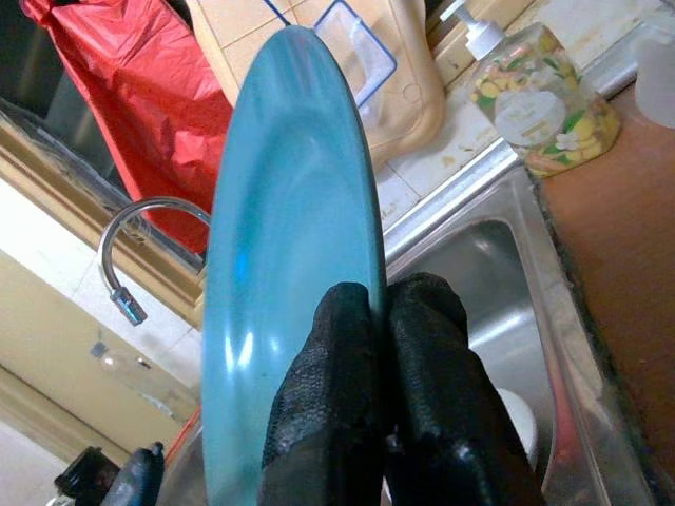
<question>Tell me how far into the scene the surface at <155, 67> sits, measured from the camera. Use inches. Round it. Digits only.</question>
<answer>24</answer>
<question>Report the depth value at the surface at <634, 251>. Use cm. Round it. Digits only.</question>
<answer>26</answer>
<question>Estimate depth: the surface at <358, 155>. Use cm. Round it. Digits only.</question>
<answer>9</answer>
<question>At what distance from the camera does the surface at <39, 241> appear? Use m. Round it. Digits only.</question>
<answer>0.83</answer>
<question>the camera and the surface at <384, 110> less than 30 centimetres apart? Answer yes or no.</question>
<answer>No.</answer>
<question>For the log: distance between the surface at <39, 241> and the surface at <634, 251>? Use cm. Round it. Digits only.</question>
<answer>95</answer>
